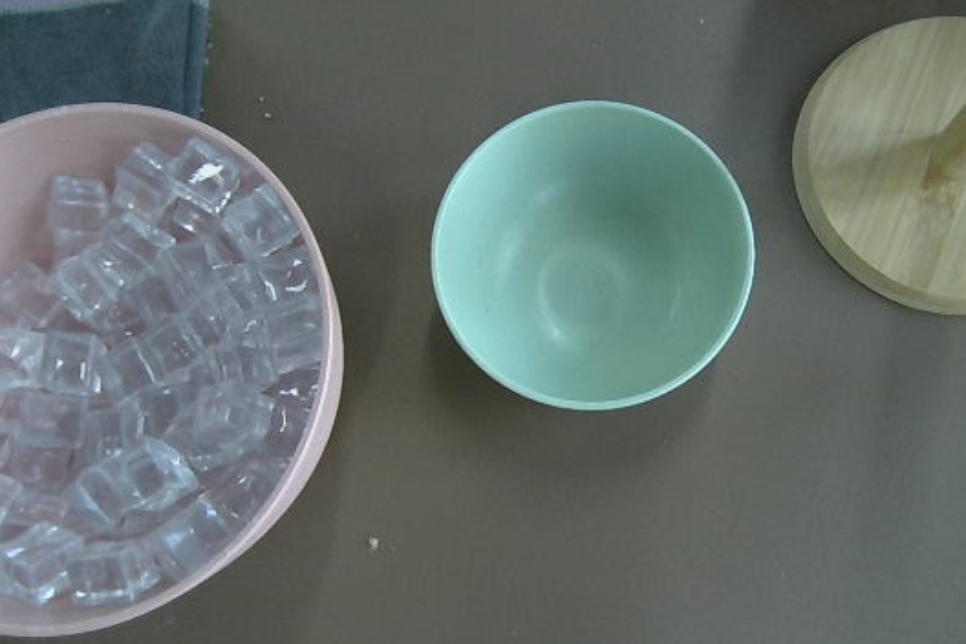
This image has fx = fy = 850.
So how far away from us is the green bowl in this picture? Round it.

16 in

With the gripper opened to 10 in, will the green bowl fit between the fingers? Reply YES or NO.

YES

